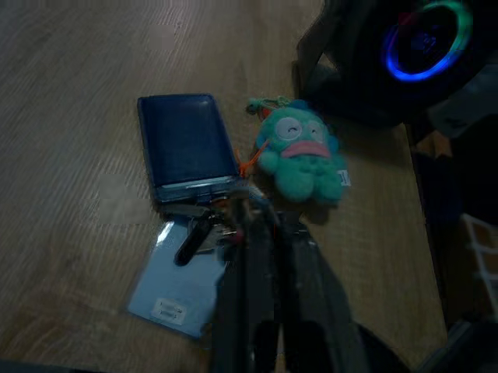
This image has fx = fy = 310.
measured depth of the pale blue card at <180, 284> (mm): 212
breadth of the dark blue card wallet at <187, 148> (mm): 70
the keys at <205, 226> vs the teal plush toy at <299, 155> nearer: keys
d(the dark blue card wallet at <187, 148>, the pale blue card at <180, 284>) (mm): 105
